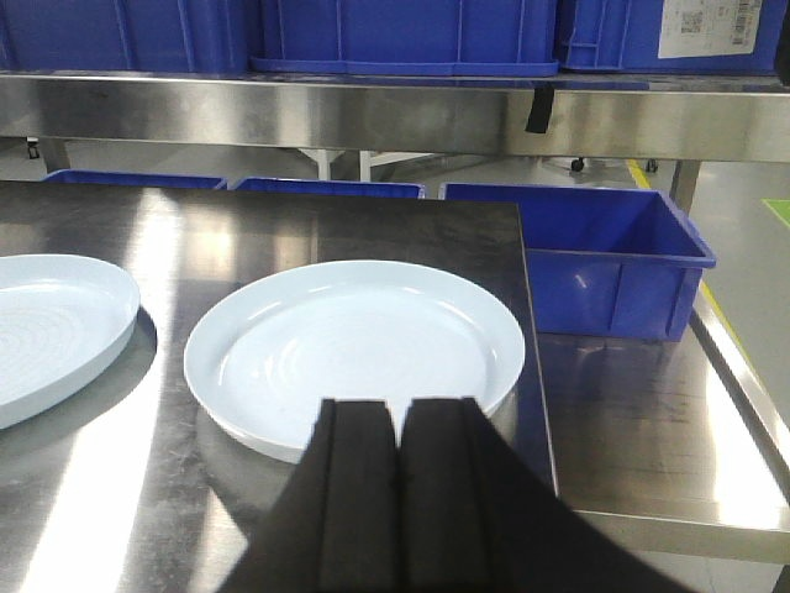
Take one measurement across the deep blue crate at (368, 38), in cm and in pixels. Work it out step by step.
Real size ~ 33.3 cm
Edges: (264, 38), (553, 38)
Size in the image = 553 - 264 = 289 px
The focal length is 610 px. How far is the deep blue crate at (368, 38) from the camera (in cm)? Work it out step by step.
Distance from the camera = focal length * real size / size in the image = 610 * 33.3 / 289 = 70.3 cm
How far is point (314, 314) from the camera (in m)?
0.39
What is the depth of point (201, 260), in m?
0.47
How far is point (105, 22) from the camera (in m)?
0.62
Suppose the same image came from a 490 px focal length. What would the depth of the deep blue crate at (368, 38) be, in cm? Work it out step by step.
Distance from the camera = focal length * real size / size in the image = 490 * 33.3 / 289 = 56.5 cm
